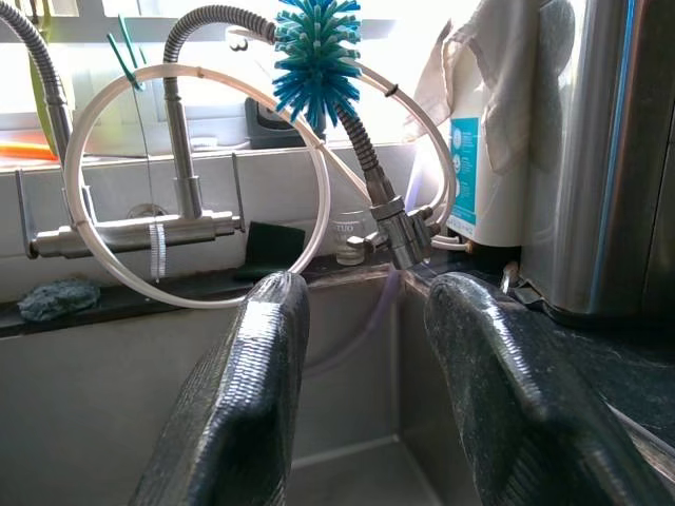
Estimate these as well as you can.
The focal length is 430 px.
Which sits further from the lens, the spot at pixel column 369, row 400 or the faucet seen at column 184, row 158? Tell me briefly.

The spot at pixel column 369, row 400 lies farther out.

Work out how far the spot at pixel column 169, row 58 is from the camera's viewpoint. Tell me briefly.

14.3 inches or so.

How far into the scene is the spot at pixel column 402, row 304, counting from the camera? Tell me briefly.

Roughly 17.8 inches from the viewpoint.

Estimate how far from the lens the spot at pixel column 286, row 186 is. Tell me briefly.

18.2 inches, roughly.

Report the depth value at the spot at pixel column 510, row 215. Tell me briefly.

Somewhere near 14.9 inches.

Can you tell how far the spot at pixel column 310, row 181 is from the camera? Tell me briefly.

Roughly 18.4 inches from the viewpoint.

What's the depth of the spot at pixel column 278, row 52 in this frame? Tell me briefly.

Its depth is about 10.3 inches.

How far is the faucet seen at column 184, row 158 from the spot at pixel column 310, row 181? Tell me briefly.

roughly 5.4 inches

